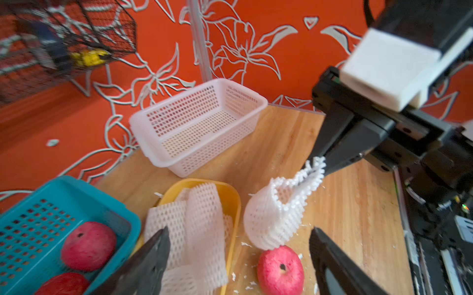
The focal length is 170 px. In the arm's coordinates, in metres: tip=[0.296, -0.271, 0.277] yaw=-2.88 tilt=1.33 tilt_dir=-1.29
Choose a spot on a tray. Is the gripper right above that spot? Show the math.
Tray: pixel (234, 201)
Where the gripper would land: below the picture
Gap right in the picture ≈ -0.032 m
Gap up in the picture ≈ 0.146 m
Picture right, in the arm's axes = (cos(yaw), sin(yaw)) = (cos(-2.88), sin(-2.88)) = (-0.966, -0.259)
Picture up, in the arm's axes = (-sin(yaw), cos(yaw)) = (0.259, -0.966)
Move = gap right · picture right + gap up · picture up = -0.032 · (-0.966, -0.259) + 0.146 · (0.259, -0.966) = (0.069, -0.133) m
Target = tip + move = (0.296, -0.271) + (0.069, -0.133) = (0.365, -0.404) m
Distance to move = √(0.069² + (-0.133)²) = 0.150 m
Lined up (within 0.02 m)? 0.150 ≥ 0.02, so no
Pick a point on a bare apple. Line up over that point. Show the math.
Bare apple: pixel (280, 269)
Where the gripper would land: below the picture
Gap right in the picture ≈ 0.039 m
Gap up in the picture ≈ 0.031 m
Picture right, in the arm's axes = (cos(yaw), sin(yaw)) = (cos(-2.88), sin(-2.88)) = (-0.966, -0.259)
Picture up, in the arm's axes = (-sin(yaw), cos(yaw)) = (0.259, -0.966)
Move = gap right · picture right + gap up · picture up = 0.039 · (-0.966, -0.259) + 0.031 · (0.259, -0.966) = (-0.030, -0.040) m
Target = tip + move = (0.296, -0.271) + (-0.030, -0.040) = (0.266, -0.311) m
Distance to move = √((-0.030)² + (-0.040)²) = 0.050 m
Lined up before the move (within 0.02 m)? 0.050 ≥ 0.02, so no
